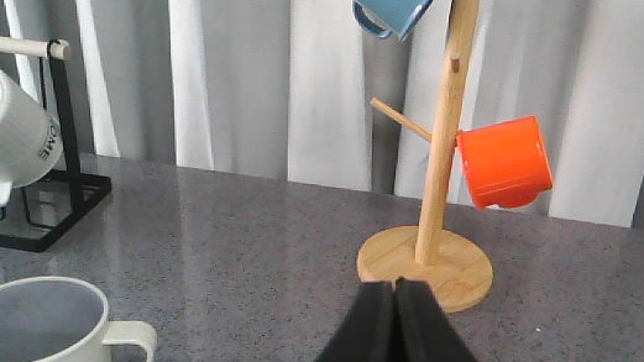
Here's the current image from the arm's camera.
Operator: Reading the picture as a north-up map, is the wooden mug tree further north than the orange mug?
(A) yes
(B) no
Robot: B
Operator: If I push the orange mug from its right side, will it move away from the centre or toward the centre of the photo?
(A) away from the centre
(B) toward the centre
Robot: B
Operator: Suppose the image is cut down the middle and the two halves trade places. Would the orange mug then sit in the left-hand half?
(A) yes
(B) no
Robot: A
